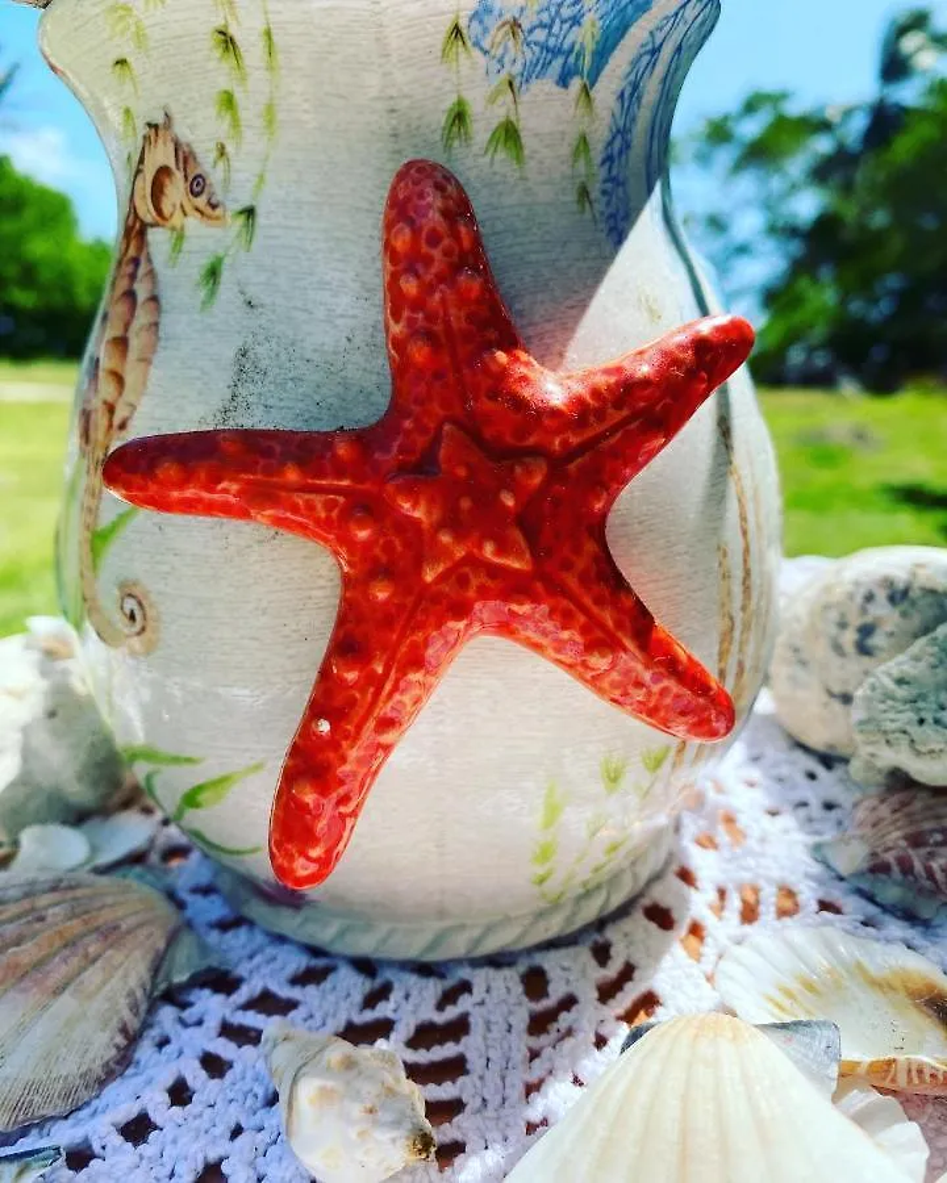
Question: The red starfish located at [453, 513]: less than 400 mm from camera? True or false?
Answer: True

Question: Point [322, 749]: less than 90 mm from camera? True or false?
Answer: False

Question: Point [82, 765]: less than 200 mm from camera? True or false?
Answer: False

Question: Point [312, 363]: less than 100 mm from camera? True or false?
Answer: False

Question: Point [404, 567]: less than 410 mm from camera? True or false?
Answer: True

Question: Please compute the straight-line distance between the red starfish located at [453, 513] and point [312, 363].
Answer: Best guess: 3.2 cm.

